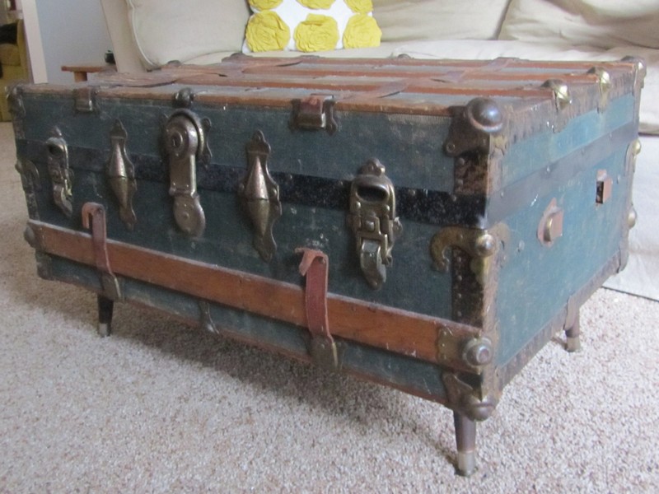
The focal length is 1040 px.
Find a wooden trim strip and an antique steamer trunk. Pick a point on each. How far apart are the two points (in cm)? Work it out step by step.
Wooden trim strip: at (259, 295), depth ≈ 135.4 cm
Antique steamer trunk: at (346, 209), depth ≈ 124.3 cm
Gap in the image plane ≈ 15.6 cm
Depth gap = 135.4 - 124.3 = 11.1 cm
Total distance = √(gap in the image plane² + depth gap²) = √(15.6² + 11.1²) = 19.1 cm
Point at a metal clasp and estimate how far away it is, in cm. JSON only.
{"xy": [374, 221], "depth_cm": 121.6}
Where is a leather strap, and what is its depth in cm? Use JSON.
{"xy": [315, 291], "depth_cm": 129.0}
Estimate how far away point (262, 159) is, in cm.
129.7
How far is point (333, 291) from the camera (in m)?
1.289
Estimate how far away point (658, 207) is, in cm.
174.0
